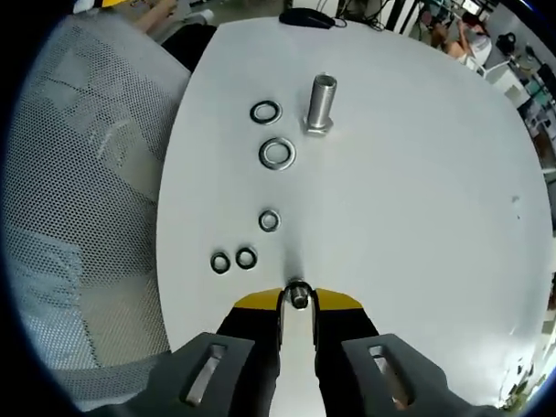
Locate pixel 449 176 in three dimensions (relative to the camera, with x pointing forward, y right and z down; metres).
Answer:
(0.171, 0.216, -0.039)

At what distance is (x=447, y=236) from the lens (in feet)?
0.511

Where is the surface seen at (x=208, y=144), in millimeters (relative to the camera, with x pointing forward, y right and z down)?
(192, -76, -68)

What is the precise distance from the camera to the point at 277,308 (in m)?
0.084

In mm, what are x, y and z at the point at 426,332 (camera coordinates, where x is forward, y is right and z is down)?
(133, 162, 141)

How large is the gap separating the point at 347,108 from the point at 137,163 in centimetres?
26.6

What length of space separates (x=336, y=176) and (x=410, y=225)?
0.091 metres

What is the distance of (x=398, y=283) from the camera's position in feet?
0.493

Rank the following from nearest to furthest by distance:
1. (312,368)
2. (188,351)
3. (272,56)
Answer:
(188,351), (312,368), (272,56)

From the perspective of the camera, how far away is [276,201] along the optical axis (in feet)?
0.571

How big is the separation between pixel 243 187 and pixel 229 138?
0.060 meters

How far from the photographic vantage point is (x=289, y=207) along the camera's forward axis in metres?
0.172

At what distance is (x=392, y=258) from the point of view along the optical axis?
15.6 cm

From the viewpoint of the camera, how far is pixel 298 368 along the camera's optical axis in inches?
5.41

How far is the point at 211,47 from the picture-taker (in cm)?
24.6

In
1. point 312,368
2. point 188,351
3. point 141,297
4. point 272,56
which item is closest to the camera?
point 188,351

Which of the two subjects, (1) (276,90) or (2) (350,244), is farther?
(1) (276,90)

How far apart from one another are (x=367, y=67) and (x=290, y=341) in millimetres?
367

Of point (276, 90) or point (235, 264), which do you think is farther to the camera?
point (276, 90)

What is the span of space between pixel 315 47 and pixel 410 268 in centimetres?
34.0

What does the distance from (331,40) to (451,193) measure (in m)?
0.313

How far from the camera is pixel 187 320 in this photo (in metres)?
0.153

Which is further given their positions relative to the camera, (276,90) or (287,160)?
(276,90)
